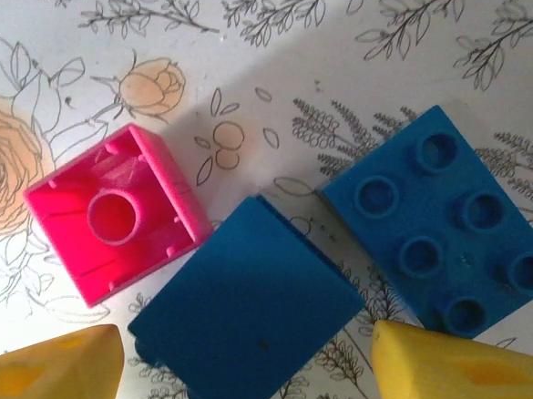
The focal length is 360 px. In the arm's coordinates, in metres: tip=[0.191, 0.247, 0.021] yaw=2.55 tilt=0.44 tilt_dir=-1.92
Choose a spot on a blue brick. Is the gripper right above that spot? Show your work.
Blue brick: at (251, 316)
Where the gripper would land: (248, 342)
Offset right in the picture ≈ 0.003 m
Offset up in the picture ≈ 0.014 m
Picture right, in the arm's axes = (cos(yaw), sin(yaw)) = (cos(2.55), sin(2.55)) = (-0.830, 0.558)
Picture up, in the arm's axes = (-sin(yaw), cos(yaw)) = (-0.558, -0.830)
Move = offset right · picture right + offset up · picture up = 0.003 · (-0.830, 0.558) + 0.014 · (-0.558, -0.830) = (-0.010, -0.010) m
New position = tip + move = (0.191, 0.247) + (-0.010, -0.010) = (0.181, 0.237) m
Distance to move = √((-0.010)² + (-0.010)²) = 0.014 m
Lined up (within 0.02 m)? 0.014 < 0.02, so yes
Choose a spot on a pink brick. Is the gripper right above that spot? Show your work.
Pink brick: at (114, 216)
Where the gripper would land: (248, 342)
Offset right in the picture ≈ -0.032 m
Offset up in the picture ≈ 0.034 m
Picture right, in the arm's axes = (cos(yaw), sin(yaw)) = (cos(2.55), sin(2.55)) = (-0.830, 0.558)
Picture up, in the arm's axes = (-sin(yaw), cos(yaw)) = (-0.558, -0.830)
Move = offset right · picture right + offset up · picture up = -0.032 · (-0.830, 0.558) + 0.034 · (-0.558, -0.830) = (0.008, -0.046) m
New position = tip + move = (0.191, 0.247) + (0.008, -0.046) = (0.199, 0.201) m
Distance to move = √(0.008² + (-0.046)²) = 0.047 m
Lined up (within 0.02 m)? 0.047 ≥ 0.02, so no
